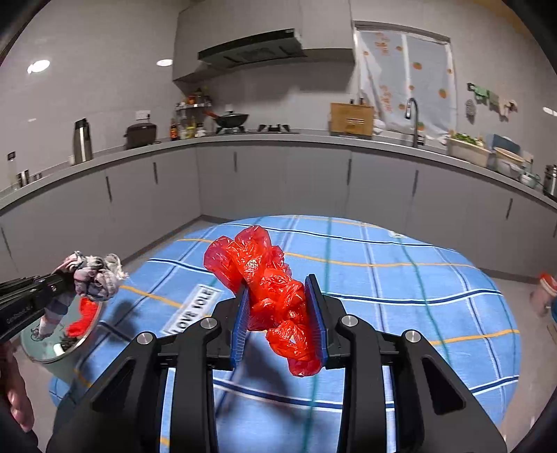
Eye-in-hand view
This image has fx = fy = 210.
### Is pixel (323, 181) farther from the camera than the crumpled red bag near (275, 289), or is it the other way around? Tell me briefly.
Pixel (323, 181) is further.

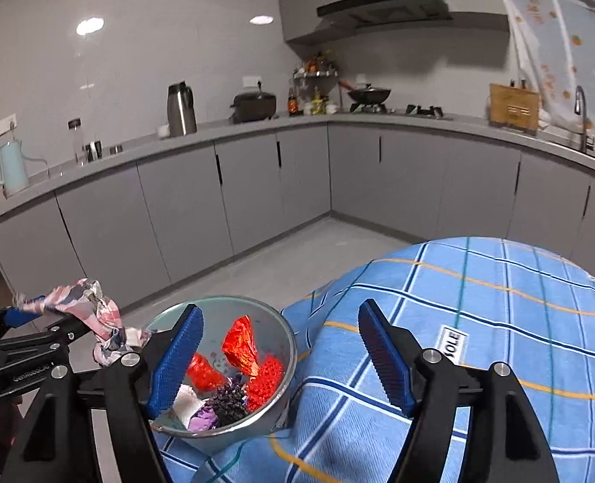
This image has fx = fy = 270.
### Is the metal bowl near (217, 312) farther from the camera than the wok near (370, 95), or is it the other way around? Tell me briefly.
The wok is further.

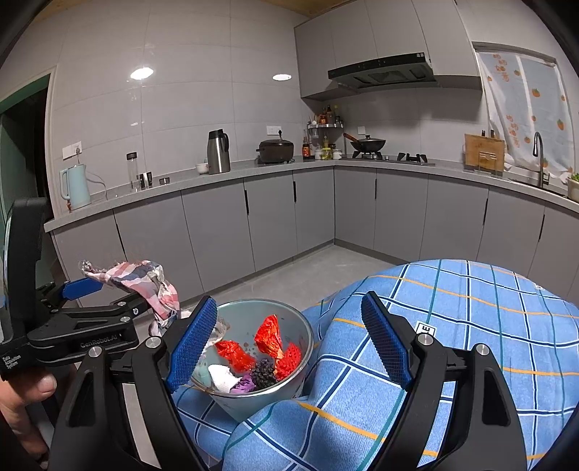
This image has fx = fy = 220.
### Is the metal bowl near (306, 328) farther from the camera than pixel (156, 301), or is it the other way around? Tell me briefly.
The metal bowl near (306, 328) is further.

